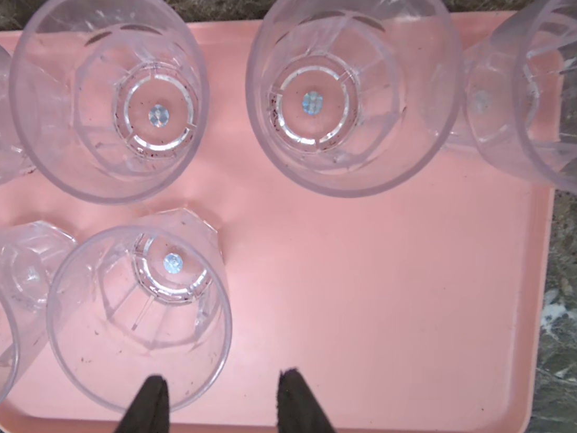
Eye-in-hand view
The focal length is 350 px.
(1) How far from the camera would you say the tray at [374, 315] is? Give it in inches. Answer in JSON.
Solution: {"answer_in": 10.3}
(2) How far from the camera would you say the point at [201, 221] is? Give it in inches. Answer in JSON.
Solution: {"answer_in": 9.2}
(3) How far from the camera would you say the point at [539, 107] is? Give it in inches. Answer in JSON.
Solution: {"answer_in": 9.5}
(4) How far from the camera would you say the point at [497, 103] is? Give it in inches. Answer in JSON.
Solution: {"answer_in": 6.4}
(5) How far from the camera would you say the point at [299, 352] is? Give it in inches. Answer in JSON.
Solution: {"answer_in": 10.3}
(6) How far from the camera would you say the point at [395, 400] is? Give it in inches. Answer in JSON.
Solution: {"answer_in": 10.9}
